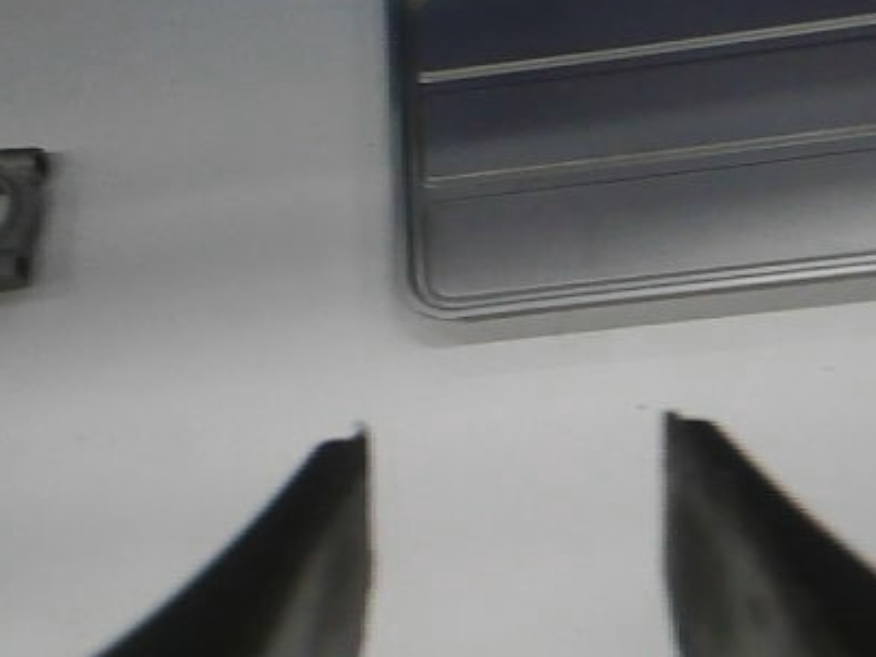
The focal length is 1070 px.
Query: Distance from the end of the fingers to the silver tray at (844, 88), please. Measure in centimeters. Reply in plain English.
Result: About 28.4 centimeters from the silver tray.
